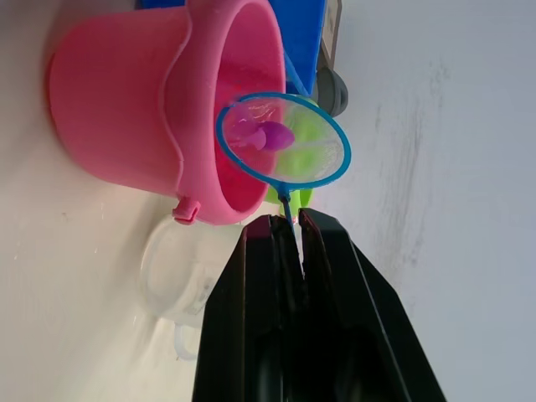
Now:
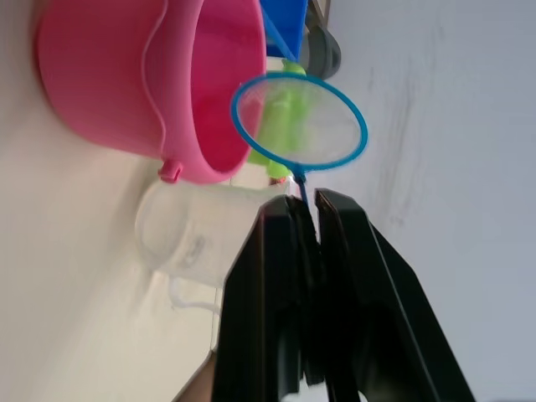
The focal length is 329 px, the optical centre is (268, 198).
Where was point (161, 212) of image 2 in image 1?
[168, 253]
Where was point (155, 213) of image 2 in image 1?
[162, 254]
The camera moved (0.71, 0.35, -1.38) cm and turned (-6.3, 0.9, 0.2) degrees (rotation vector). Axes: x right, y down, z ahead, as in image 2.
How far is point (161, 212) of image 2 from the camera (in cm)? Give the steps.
Match in image 1: (168, 253)
Lens distortion: small
Without the rotation = (168, 253) rotated by (6.3, -0.9, -0.2) degrees = (164, 217)
Shift in y = 217 - 212 = 5 px, too small to triangulate
Depth by eye ≈ 27.7 cm
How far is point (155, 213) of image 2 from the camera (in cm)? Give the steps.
Match in image 1: (162, 254)
Lens distortion: small
Without the rotation = (162, 254) rotated by (6.3, -0.9, -0.2) degrees = (158, 218)
Shift in y = 218 - 213 = 5 px, too small to triangulate
Depth by eye ≈ 27.7 cm
